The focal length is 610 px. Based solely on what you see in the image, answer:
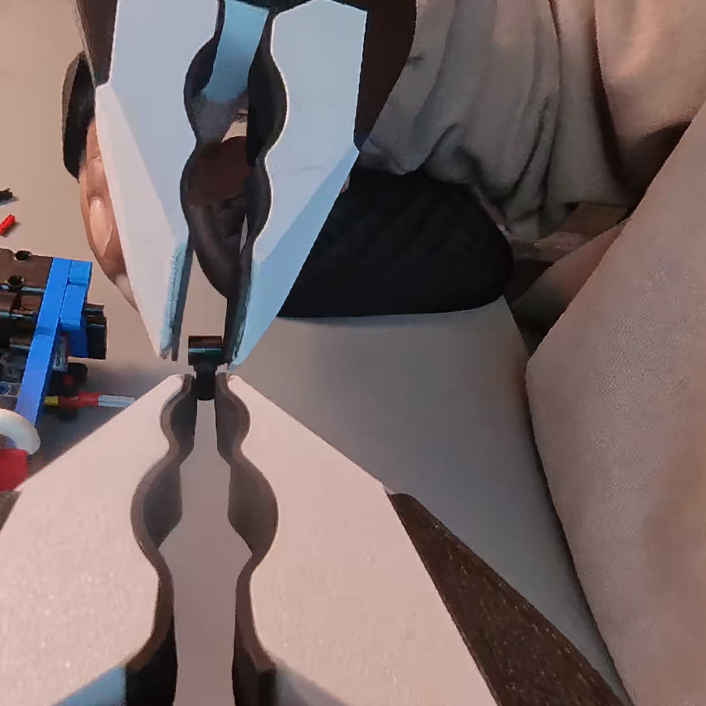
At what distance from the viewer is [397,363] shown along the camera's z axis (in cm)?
32.9

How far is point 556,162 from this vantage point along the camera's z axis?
16.68 inches

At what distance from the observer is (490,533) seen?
0.27 m

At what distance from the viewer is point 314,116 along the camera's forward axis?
0.17 m

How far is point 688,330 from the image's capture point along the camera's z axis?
0.836ft

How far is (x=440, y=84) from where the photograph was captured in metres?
0.37

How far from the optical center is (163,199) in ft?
0.46

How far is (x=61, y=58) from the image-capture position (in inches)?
18.37
